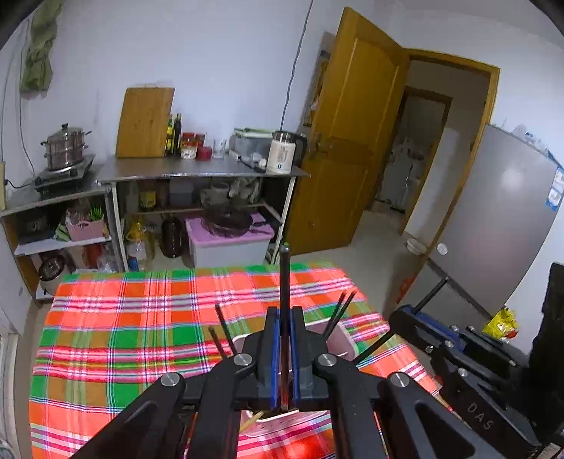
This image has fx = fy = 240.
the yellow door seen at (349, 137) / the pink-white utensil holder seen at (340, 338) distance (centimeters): 159.4
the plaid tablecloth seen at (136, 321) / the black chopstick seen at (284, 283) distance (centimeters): 40.0
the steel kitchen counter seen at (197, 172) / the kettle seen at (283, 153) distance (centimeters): 48.8
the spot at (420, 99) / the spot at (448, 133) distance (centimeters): 87.9
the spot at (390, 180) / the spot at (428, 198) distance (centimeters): 104.5
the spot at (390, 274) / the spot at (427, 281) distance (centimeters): 102.7
